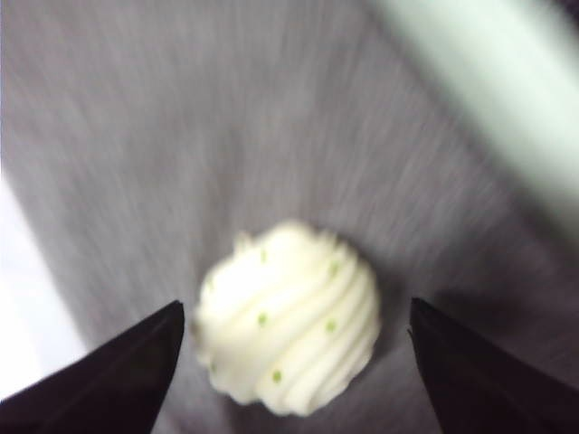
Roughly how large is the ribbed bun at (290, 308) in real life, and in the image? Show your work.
Physical size ~ 5.2 cm
Edge pixels: (259, 402), (316, 231)
Apparent size = sqrt((316 - 259)**2 + (402 - 231)**2) = 180 px
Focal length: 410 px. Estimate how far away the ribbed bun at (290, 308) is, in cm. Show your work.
Distance = focal length * physical size / apparent size = 410 * 5.2 / 180 = 11.8 cm
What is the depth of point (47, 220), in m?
0.151
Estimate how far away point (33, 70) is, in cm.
15.4
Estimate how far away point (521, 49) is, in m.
0.090
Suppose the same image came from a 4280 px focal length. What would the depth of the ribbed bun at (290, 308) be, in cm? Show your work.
Distance = focal length * physical size / apparent size = 4280 * 5.2 / 180 = 123.6 cm
